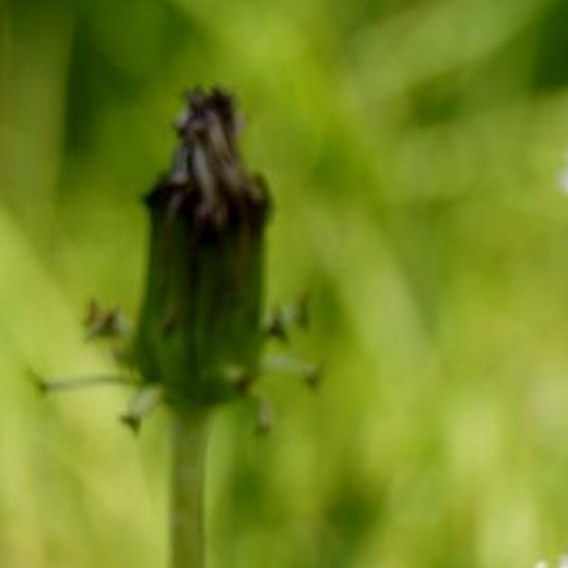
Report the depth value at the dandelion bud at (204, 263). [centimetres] around 20.2 centimeters
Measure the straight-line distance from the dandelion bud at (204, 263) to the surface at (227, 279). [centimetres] around 0.2 centimeters
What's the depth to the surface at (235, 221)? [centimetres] around 20.2 centimeters
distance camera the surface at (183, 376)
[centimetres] around 20.4 centimeters
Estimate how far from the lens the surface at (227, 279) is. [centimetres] around 20.3 centimeters
